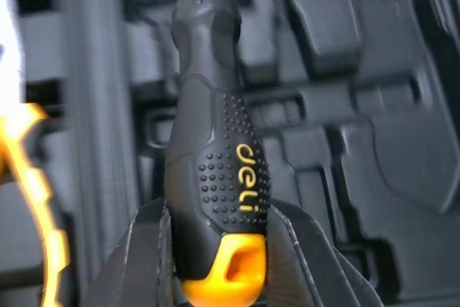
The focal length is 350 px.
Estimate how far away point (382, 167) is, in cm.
13.8
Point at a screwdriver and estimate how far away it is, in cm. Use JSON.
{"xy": [216, 175], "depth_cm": 8.7}
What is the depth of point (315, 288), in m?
0.061
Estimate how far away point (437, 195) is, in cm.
13.2
